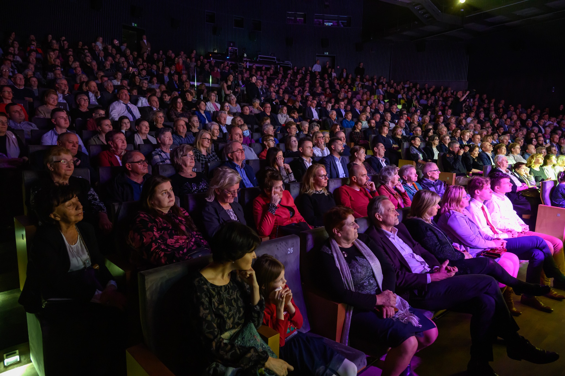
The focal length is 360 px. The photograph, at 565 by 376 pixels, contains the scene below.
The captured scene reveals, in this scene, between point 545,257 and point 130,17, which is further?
point 130,17

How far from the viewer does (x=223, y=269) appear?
105cm

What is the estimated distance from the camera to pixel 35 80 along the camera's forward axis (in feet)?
14.2

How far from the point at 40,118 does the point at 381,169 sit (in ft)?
9.70

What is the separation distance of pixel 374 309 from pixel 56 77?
502 centimetres

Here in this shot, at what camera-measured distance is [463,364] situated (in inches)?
59.7

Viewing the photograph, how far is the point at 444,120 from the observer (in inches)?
302

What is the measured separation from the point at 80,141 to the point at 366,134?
12.9 ft

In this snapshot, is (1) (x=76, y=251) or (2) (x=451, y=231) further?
(2) (x=451, y=231)

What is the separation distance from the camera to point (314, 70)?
10.5m

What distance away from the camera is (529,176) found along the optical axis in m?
3.82

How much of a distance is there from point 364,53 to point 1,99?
10.8 m

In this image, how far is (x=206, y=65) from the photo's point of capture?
25.1 feet

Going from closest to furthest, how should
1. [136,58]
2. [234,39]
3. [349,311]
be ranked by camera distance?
[349,311], [136,58], [234,39]

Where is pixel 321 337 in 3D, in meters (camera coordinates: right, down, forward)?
(0.14, 0.54, 1.28)

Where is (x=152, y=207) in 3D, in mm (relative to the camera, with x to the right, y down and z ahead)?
(-535, 82, 1476)

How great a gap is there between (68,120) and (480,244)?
2.94 metres

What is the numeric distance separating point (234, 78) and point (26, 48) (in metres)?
3.54

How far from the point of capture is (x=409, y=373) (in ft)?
4.57

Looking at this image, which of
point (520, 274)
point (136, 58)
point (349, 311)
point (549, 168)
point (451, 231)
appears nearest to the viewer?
point (349, 311)

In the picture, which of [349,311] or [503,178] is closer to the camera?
[349,311]

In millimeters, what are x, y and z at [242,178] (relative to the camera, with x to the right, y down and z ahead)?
(-287, -70, 2576)

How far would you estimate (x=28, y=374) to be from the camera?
129 cm
